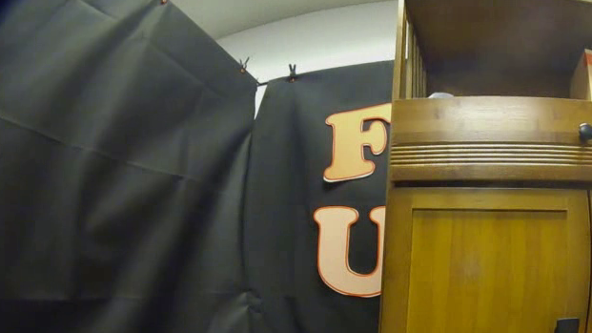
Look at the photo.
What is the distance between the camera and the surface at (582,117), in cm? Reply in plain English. The range from the camera to the surface at (582,117) is 28.3 cm.
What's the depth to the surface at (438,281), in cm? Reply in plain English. The surface at (438,281) lies at roughly 32.6 cm from the camera.
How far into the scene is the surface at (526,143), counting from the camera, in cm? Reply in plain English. The z-distance from the camera to the surface at (526,143) is 31.7 cm.
